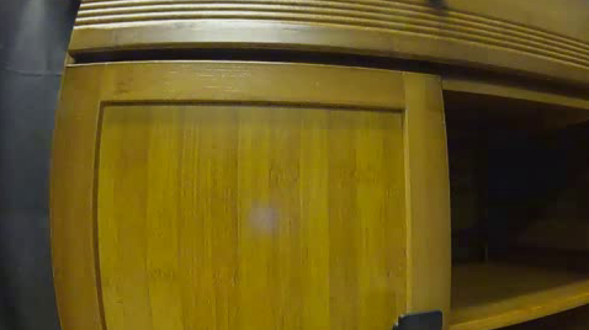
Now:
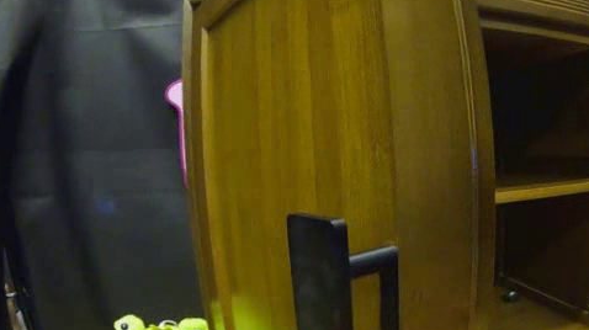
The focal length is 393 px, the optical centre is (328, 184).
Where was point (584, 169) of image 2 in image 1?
[584, 265]
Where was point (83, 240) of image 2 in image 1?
[10, 306]
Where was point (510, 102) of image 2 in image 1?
[498, 176]
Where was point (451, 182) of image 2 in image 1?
moved
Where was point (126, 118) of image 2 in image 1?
hidden
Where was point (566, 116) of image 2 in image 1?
[566, 198]
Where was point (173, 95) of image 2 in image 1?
hidden
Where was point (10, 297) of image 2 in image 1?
out of view
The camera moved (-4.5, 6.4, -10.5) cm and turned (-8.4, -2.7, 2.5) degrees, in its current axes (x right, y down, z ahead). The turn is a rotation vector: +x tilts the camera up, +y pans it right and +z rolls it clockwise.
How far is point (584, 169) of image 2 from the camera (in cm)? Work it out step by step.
Same point in image 1: (584, 265)
Lens distortion: too large to triangulate
Estimated depth: about 50.4 cm
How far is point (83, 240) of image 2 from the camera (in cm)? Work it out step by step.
Same point in image 1: (10, 306)
Lens distortion: too large to triangulate
Estimated depth: about 63.9 cm
